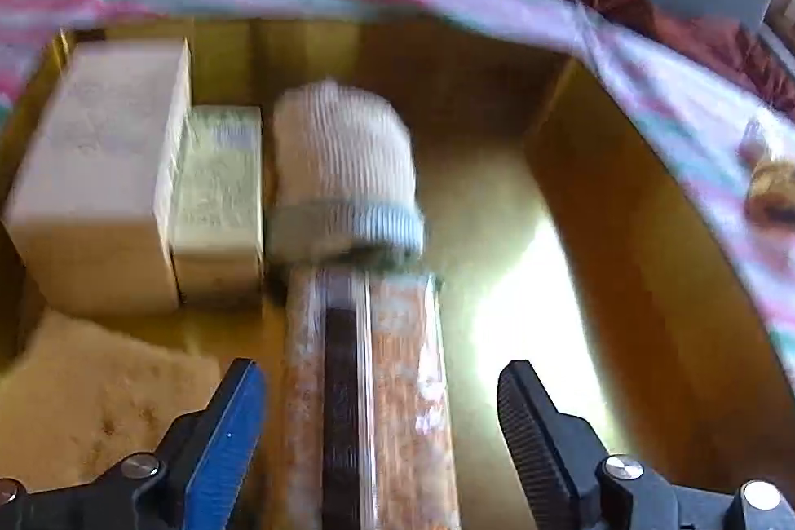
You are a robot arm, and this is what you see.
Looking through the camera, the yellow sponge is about 11cm away.
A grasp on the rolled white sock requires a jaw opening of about 5cm.
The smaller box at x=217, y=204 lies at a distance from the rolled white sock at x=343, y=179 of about 4cm.
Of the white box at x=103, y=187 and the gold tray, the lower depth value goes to the white box.
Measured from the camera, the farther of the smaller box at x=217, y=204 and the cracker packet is the smaller box.
